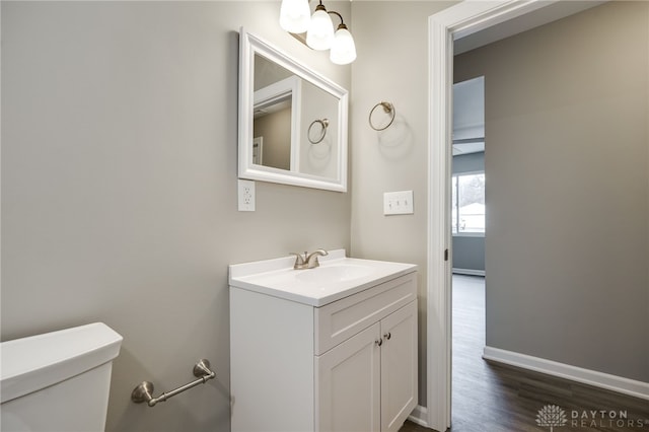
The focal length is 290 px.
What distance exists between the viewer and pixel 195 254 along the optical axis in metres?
1.06

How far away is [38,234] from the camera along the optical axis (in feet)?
2.45

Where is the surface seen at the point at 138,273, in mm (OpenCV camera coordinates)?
(-598, 184, 920)

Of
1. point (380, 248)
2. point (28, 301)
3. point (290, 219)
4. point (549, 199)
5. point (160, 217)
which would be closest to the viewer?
point (28, 301)

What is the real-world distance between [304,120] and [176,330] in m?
1.12

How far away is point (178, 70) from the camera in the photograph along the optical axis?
1.02 meters

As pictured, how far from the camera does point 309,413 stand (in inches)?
34.8

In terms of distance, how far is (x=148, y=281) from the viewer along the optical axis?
94 centimetres

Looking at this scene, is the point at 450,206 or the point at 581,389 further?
the point at 581,389

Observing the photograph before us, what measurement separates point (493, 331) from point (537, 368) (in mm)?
339

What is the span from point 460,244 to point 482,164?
166cm

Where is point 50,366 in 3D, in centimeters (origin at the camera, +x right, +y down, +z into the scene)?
(-56, 31, 59)

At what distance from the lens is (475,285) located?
4762 millimetres

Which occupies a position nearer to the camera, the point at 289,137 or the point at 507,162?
the point at 289,137

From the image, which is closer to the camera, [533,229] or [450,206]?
[450,206]

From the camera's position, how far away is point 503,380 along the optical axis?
1908 millimetres

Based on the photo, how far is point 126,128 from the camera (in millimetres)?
896

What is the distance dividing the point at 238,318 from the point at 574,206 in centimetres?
225

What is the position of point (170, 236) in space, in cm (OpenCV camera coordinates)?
(-53, 7, 100)

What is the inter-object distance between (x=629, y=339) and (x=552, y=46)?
200 centimetres

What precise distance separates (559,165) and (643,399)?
1.50 m

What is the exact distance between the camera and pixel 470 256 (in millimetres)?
5785

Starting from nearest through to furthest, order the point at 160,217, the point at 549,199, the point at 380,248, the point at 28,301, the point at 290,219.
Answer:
the point at 28,301
the point at 160,217
the point at 290,219
the point at 380,248
the point at 549,199
